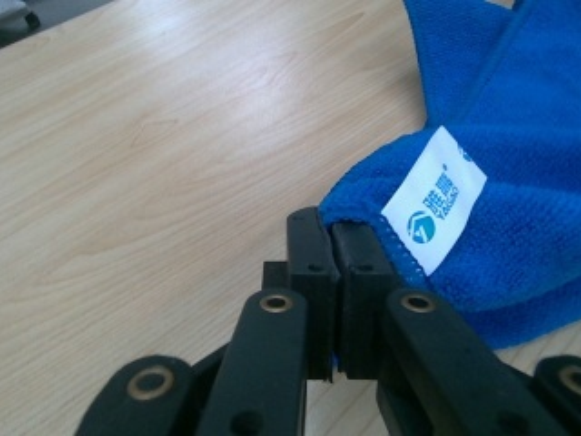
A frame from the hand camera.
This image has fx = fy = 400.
**Question:** Please report the distance between the lens and the spot at pixel (255, 122). Reply in plain English.
**Answer:** The photo places the spot at pixel (255, 122) at a depth of 23.5 cm.

**Question:** the depth at the spot at pixel (512, 326)? Reply in plain English.
**Answer:** Along the camera's viewing axis, the spot at pixel (512, 326) is 14.2 cm out.

**Question:** depth check: the spot at pixel (345, 222) vs the spot at pixel (42, 378), which is farther
Reply in plain English.
**Answer:** Ranking the spot at pixel (345, 222) and the spot at pixel (42, 378) by depth, the farther comes out as the spot at pixel (42, 378).

